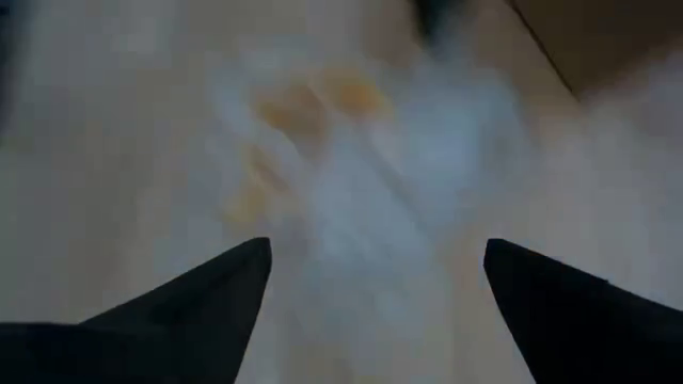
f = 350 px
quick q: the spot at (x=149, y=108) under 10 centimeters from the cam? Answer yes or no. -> No.
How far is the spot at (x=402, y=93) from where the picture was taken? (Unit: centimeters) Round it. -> About 31 centimeters.
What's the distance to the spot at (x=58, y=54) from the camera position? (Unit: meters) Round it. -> About 0.29 meters.
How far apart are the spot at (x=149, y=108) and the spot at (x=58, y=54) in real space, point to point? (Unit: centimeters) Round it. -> About 9 centimeters.
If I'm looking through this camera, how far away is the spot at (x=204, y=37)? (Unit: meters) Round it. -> About 0.31 meters.
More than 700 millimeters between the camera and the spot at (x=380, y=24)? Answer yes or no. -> No.
